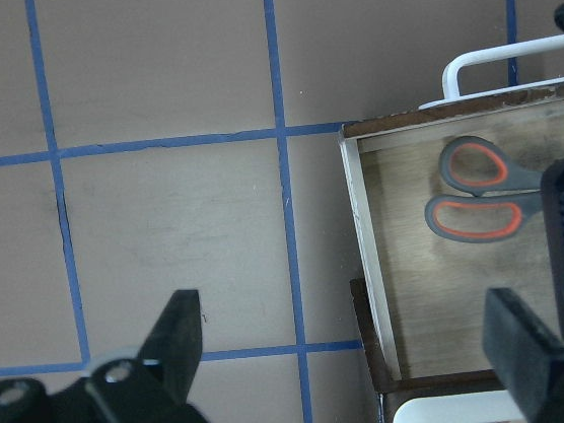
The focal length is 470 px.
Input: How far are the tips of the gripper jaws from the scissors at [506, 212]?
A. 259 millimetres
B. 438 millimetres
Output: A
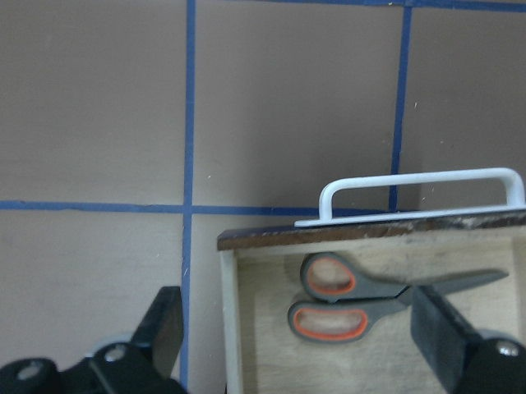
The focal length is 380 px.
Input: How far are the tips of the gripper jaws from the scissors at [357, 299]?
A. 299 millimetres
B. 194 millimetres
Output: B
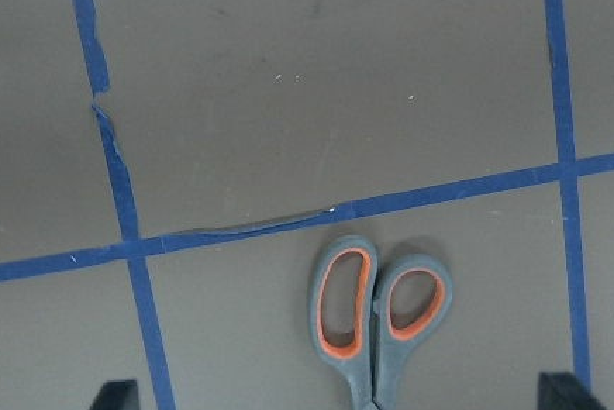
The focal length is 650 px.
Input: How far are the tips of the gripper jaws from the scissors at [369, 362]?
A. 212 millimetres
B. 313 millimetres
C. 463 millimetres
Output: A
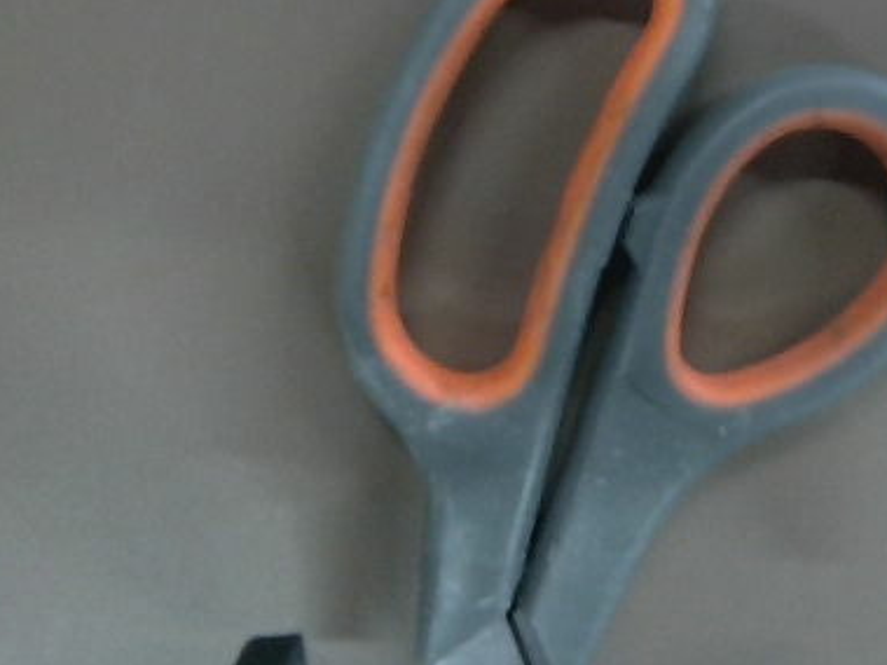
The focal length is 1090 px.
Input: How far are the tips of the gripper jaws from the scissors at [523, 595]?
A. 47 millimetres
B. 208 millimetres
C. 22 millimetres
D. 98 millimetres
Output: C
